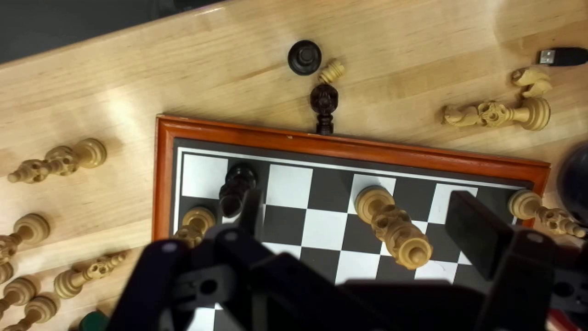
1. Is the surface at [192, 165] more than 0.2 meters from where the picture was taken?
yes
